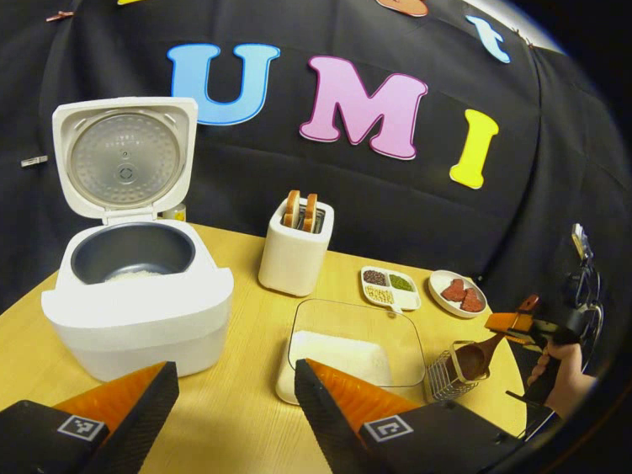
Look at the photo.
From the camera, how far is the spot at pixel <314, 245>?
51.2 centimetres
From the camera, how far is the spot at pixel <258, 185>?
74.8 centimetres
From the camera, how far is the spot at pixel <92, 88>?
50.1 centimetres
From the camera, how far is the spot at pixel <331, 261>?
75.3 centimetres
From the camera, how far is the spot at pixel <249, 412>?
30.2 centimetres
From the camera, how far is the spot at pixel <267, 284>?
56.9 centimetres
